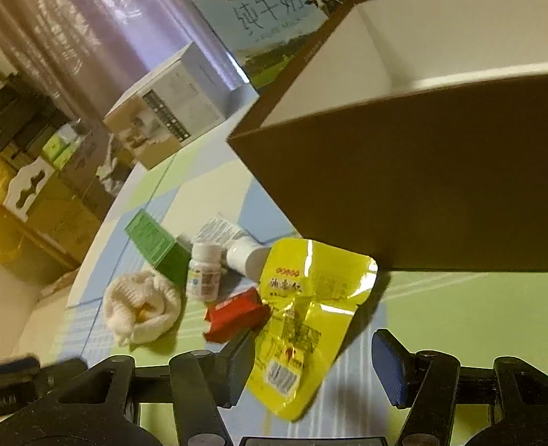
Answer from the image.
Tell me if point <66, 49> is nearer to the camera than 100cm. No
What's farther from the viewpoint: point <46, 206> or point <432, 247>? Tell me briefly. Looks like point <46, 206>.
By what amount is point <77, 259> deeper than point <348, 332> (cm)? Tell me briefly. 108.4cm farther.
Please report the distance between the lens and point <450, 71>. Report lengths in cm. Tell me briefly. Maybe 32.7cm.
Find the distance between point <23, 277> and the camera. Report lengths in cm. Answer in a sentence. It's roughly 143.9cm from the lens.
